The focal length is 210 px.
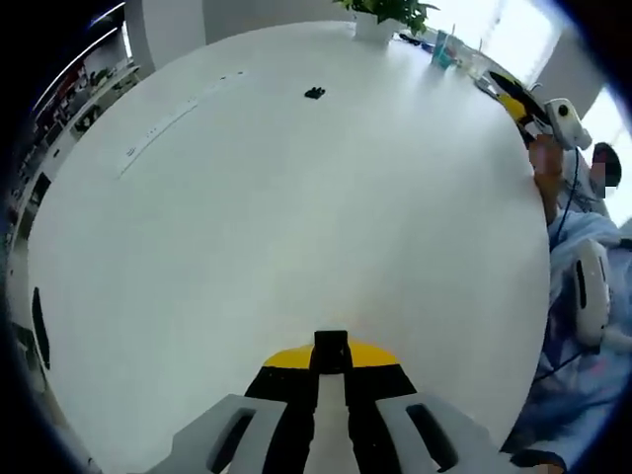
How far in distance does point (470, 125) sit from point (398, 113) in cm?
15.9

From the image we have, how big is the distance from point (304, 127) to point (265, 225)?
0.380ft

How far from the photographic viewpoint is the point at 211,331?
113 mm

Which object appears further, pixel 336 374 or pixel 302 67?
pixel 302 67

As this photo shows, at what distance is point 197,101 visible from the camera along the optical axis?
0.21 m

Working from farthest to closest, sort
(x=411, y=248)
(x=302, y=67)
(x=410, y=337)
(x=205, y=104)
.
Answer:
(x=302, y=67) > (x=205, y=104) > (x=411, y=248) > (x=410, y=337)

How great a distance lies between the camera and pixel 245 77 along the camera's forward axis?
236mm

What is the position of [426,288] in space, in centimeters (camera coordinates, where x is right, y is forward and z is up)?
(7.2, 13.6, -3.0)

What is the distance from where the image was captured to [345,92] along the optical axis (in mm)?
226

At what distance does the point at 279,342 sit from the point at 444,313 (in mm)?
116

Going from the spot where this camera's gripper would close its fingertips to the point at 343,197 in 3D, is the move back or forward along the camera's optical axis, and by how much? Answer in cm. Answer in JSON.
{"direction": "forward", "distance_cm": 3.3}

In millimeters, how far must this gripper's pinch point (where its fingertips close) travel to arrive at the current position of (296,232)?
66

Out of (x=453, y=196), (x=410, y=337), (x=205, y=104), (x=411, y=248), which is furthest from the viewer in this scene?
(x=205, y=104)

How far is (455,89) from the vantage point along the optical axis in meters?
0.33

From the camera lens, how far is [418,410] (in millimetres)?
46

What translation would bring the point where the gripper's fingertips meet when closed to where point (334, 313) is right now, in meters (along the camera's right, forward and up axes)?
(0.008, 0.001, 0.009)

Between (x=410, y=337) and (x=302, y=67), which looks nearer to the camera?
(x=410, y=337)

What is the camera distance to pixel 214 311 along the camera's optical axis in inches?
4.63

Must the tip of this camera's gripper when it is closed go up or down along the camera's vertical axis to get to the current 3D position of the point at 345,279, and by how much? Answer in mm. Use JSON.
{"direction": "up", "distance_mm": 29}

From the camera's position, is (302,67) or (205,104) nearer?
(205,104)

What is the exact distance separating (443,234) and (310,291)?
118 mm

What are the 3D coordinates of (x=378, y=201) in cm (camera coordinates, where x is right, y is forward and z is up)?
(4.2, 15.9, 3.6)

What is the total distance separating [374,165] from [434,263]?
0.10 m

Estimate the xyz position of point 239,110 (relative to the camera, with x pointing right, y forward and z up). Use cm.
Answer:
(-10.3, 19.5, 16.4)

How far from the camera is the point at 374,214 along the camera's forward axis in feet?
0.51

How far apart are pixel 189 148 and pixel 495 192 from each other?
355 millimetres

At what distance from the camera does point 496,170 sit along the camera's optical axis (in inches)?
8.21
